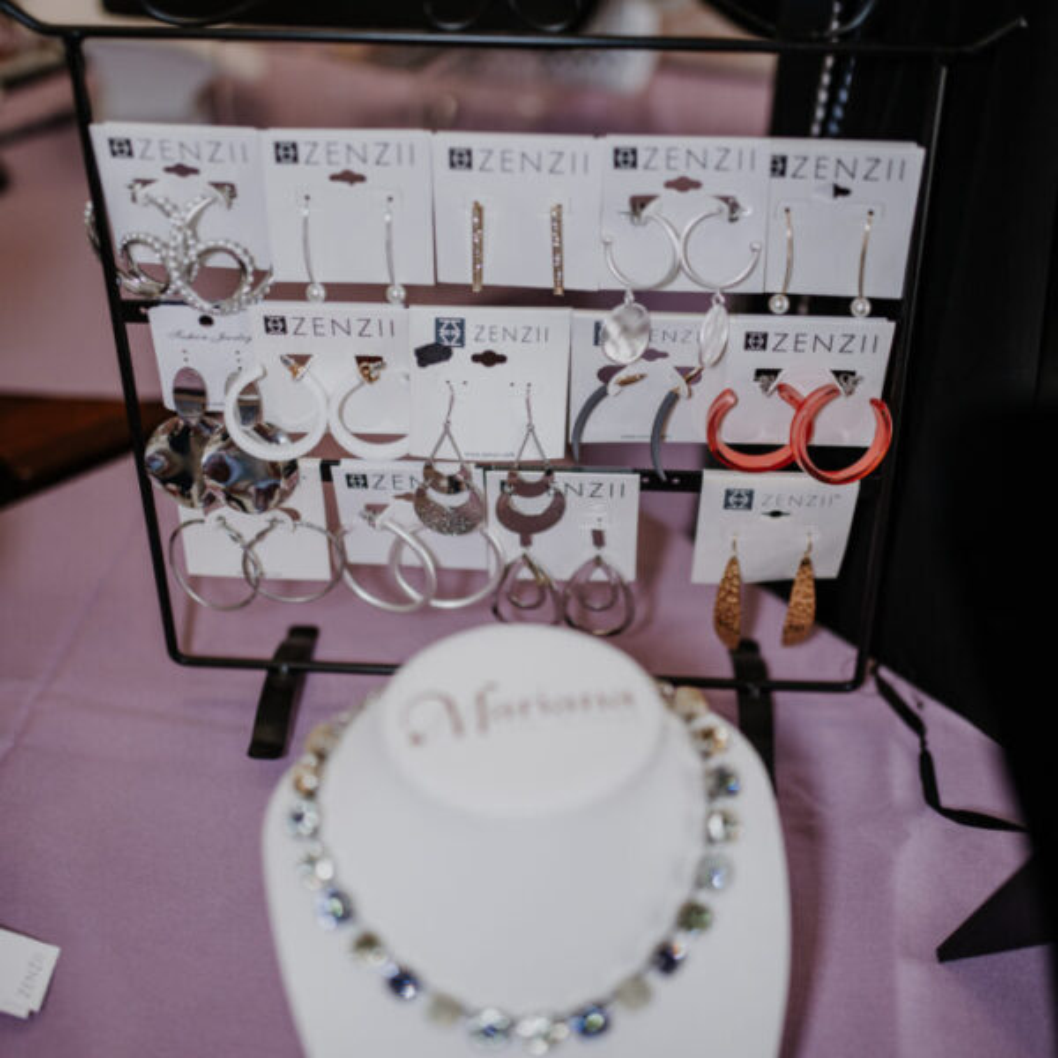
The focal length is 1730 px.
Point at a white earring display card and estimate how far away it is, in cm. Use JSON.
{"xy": [182, 182], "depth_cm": 62.4}
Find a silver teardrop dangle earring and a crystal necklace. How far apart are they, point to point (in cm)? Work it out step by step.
Silver teardrop dangle earring: pixel (448, 487), depth ≈ 66.5 cm
Crystal necklace: pixel (489, 1016), depth ≈ 50.7 cm
Offset across the image ≈ 16.0 cm
Depth offset = 66.5 − 50.7 = 15.8 cm
Distance = √(offset across the image² + depth offset²) = √(16.0² + 15.8²) = 22.5 cm
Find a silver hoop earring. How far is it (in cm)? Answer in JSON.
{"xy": [630, 312], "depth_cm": 62.5}
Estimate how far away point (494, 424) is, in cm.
66.1
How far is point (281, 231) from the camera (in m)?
0.630
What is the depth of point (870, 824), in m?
0.706
